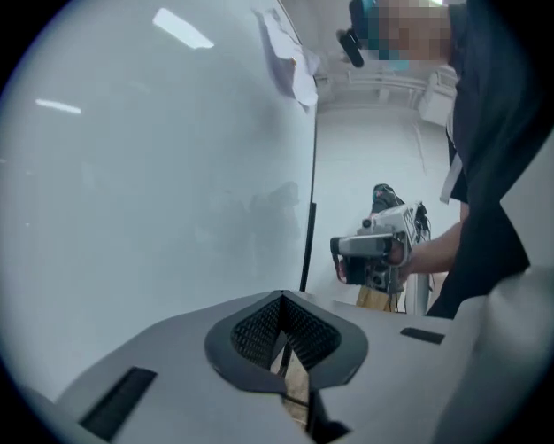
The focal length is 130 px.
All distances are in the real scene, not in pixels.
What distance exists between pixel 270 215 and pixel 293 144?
0.178 metres

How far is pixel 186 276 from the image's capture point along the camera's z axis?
95 millimetres

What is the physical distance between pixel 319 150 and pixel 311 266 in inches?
68.00

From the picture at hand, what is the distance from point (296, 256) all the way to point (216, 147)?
318 millimetres

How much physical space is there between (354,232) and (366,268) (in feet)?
5.305

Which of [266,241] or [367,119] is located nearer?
[266,241]

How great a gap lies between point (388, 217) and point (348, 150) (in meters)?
1.985

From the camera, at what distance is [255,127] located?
0.498ft

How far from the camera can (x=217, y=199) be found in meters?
0.119

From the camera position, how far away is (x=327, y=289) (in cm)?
166.1

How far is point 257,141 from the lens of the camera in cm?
16.0

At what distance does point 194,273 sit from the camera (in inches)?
4.02

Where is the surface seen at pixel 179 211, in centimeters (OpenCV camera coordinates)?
(-7.3, -0.8, 8.8)

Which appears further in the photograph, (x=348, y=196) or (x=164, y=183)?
(x=348, y=196)

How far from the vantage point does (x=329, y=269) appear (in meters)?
1.677

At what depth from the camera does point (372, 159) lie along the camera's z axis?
4.992 feet

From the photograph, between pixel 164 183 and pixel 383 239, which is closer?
pixel 164 183

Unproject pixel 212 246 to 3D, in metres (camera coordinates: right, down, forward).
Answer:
(-0.061, 0.023, 0.119)

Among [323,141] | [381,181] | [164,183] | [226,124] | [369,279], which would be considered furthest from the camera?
[323,141]

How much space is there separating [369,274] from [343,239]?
106 millimetres

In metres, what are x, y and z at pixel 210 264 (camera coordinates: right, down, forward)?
(-0.064, 0.041, 0.118)

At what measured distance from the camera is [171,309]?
0.080m

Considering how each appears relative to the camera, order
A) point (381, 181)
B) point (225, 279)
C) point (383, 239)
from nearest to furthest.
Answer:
1. point (225, 279)
2. point (383, 239)
3. point (381, 181)
